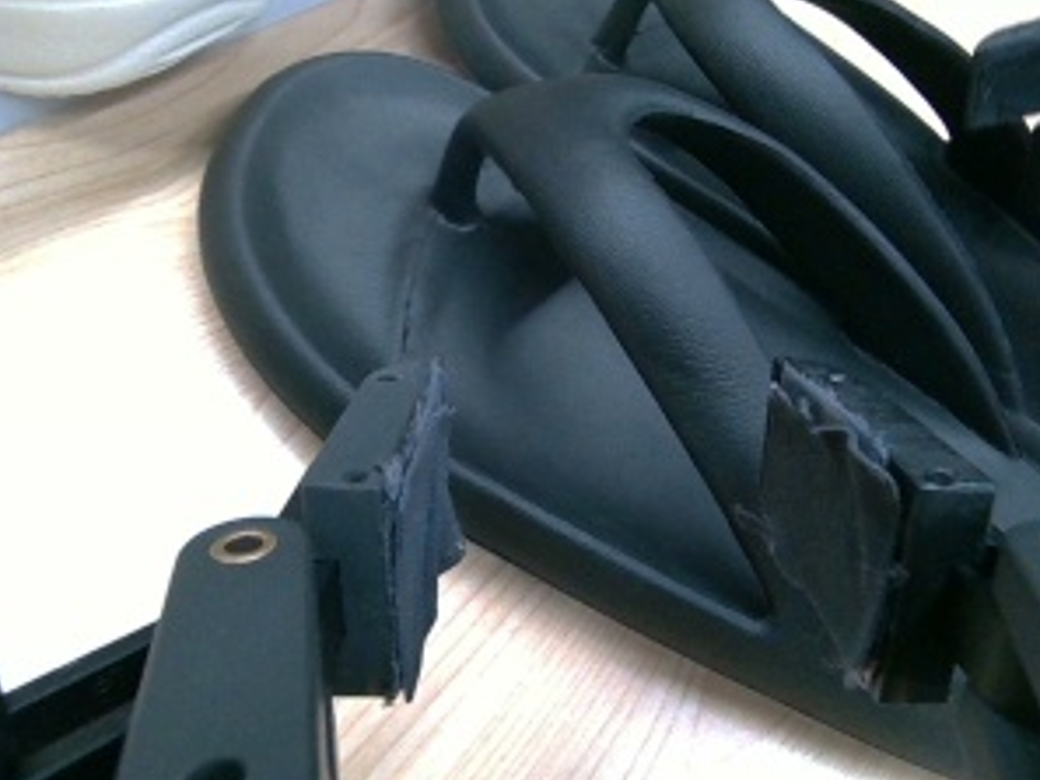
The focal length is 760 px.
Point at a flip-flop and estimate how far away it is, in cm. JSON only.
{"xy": [442, 222], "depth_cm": 19.2}
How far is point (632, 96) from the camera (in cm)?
17.2
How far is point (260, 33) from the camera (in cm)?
22.0
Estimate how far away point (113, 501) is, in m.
0.155
